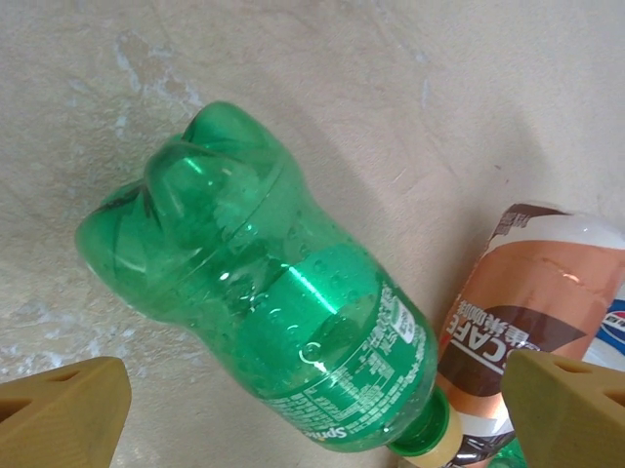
Which way should the camera pan to push the orange-brown-label bottle at <527, 312> further from the centre of the view, right or left? Answer: left
If each half of the frame held a separate inventory, which half's inventory, left or right, would be missing the orange-brown-label bottle at <527, 312>? Answer: left
